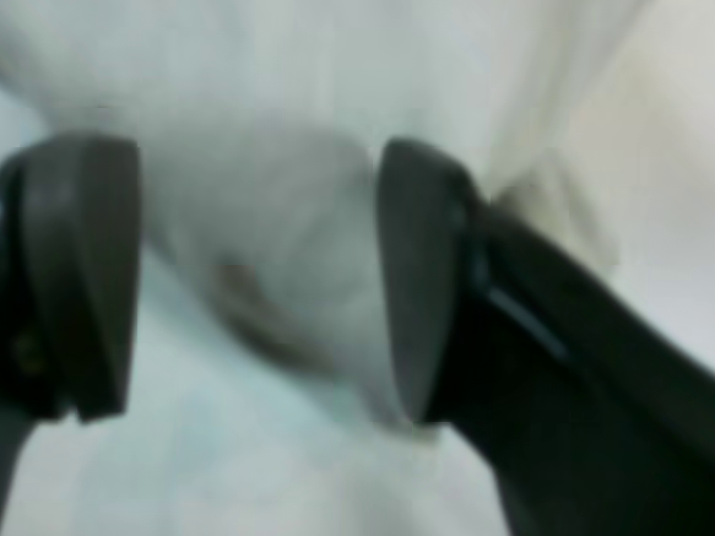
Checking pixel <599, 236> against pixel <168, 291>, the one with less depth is pixel <168, 291>.
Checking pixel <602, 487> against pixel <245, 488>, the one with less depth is pixel <602, 487>.
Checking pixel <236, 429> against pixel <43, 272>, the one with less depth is pixel <43, 272>.
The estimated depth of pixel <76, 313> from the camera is 0.084 meters.
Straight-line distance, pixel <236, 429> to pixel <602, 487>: 0.129 meters.
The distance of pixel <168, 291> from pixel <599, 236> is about 0.124 meters.
